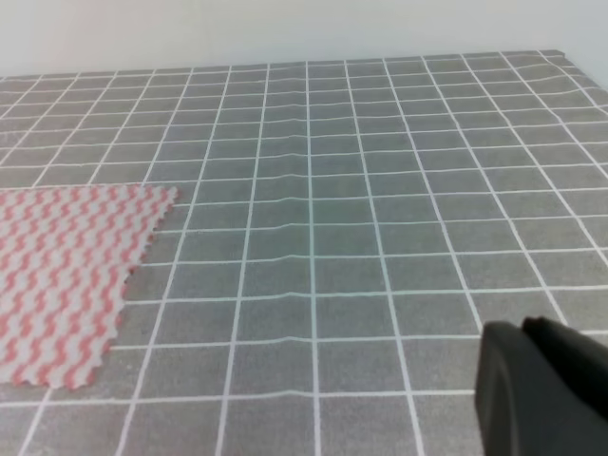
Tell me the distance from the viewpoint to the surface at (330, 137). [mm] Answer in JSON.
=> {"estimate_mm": 539}
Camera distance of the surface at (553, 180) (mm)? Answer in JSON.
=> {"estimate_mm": 464}
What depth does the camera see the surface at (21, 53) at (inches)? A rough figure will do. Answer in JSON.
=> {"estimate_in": 28}
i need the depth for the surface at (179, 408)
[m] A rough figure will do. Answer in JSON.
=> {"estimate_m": 0.29}
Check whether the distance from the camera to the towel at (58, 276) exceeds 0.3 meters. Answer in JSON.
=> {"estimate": true}
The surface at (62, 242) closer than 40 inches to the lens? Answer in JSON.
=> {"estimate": true}
